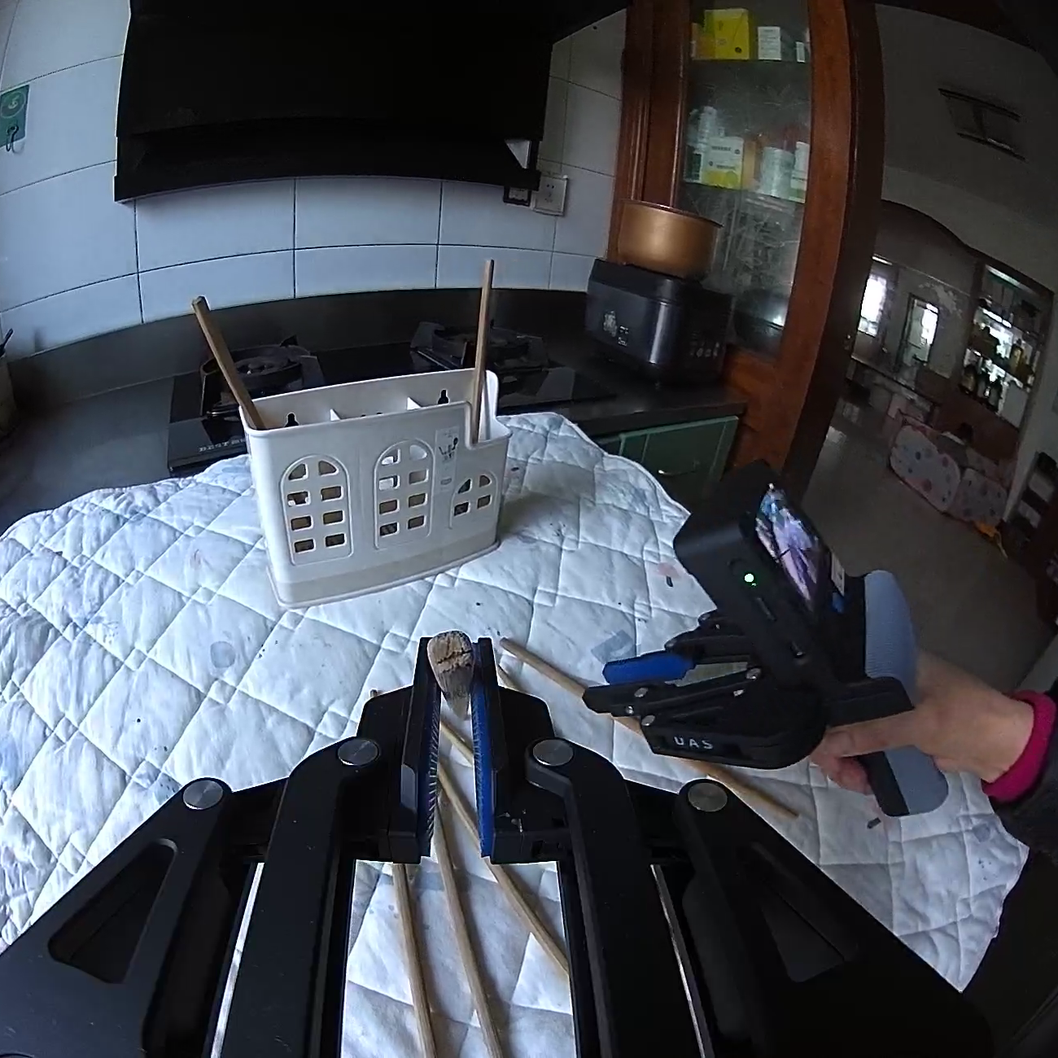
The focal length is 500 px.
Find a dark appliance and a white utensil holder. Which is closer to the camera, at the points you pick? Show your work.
Dark appliance: at (656, 330), depth ≈ 88.4 cm
White utensil holder: at (375, 497), depth ≈ 33.8 cm
Compare the depths: 33.8 < 88.4
Answer: white utensil holder
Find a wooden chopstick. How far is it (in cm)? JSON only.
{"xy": [450, 662], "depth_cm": 11.0}
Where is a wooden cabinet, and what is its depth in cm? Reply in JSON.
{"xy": [737, 163], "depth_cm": 82.9}
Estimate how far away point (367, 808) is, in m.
0.071
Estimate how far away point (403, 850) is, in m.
0.067
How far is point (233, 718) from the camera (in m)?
0.273
